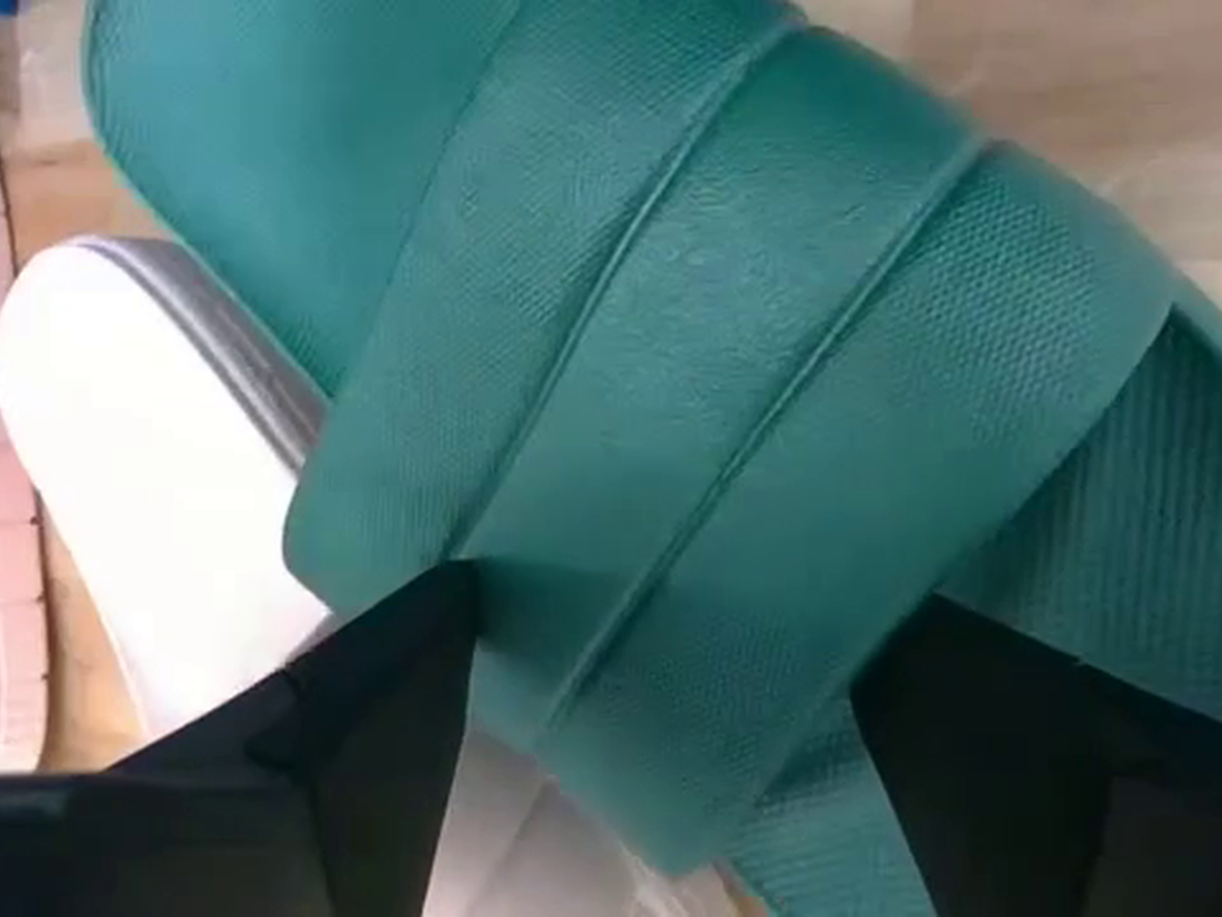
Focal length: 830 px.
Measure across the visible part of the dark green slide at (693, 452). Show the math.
Real size ≈ 9.1 cm
Edges: (479, 722), (961, 116)
Size in the image = √((961 - 479)² + (722 - 116)²) = 774 px
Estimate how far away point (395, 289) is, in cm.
10.6
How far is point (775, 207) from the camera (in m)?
0.087
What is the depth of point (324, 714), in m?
0.064
